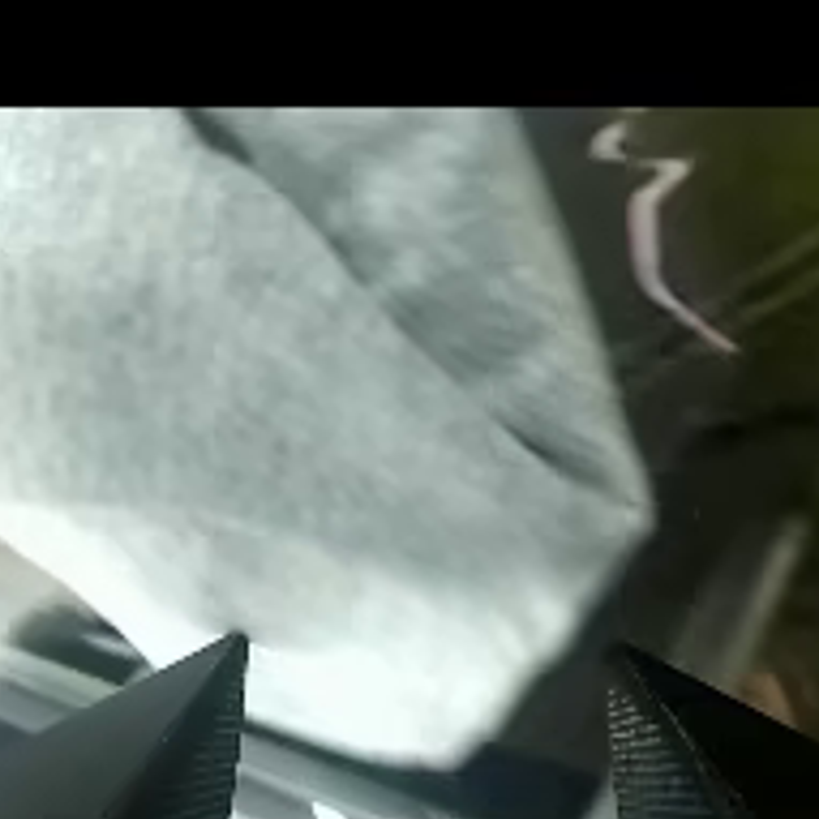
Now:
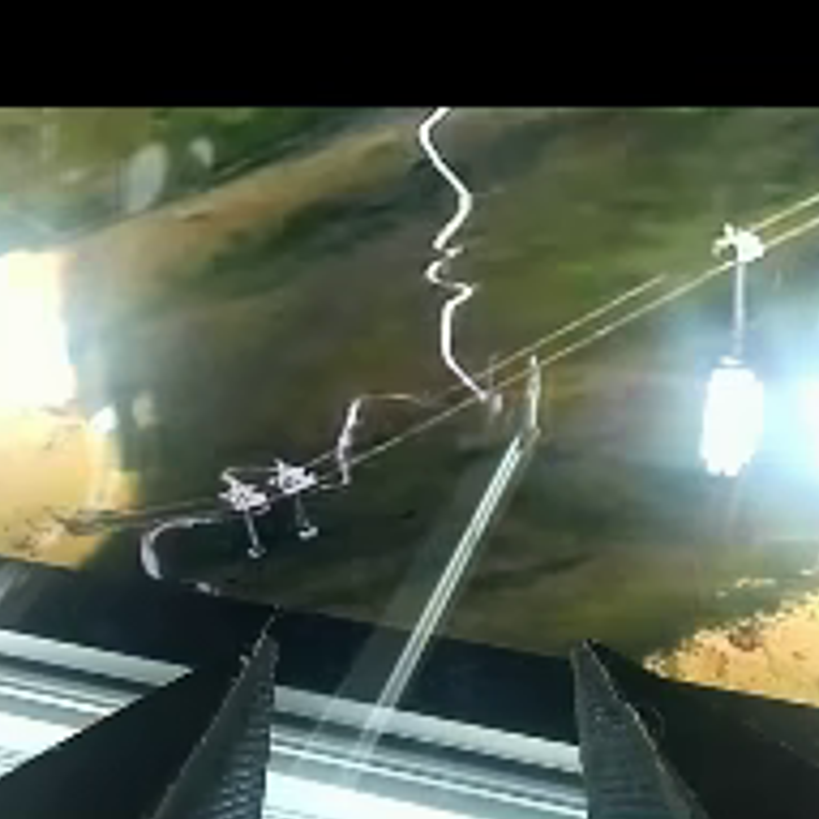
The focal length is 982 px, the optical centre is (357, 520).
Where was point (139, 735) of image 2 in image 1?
on the gripper
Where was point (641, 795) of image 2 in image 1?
on the gripper
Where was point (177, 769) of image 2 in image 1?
on the gripper
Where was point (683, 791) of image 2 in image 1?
on the gripper
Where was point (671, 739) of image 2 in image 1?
on the gripper
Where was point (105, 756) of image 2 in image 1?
on the gripper
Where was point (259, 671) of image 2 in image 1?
on the gripper
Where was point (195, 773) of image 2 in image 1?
on the gripper
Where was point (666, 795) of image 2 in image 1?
on the gripper
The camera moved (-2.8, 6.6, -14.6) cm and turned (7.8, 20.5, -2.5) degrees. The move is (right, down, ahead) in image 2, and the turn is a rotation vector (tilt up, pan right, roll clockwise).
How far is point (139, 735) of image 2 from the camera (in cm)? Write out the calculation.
Same point in image 1: it moves with the camera, so can't triangulate
Estimated depth: about 12.4 cm
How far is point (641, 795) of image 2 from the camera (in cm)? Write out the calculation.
Same point in image 1: it moves with the camera, so can't triangulate
Estimated depth: about 13.8 cm
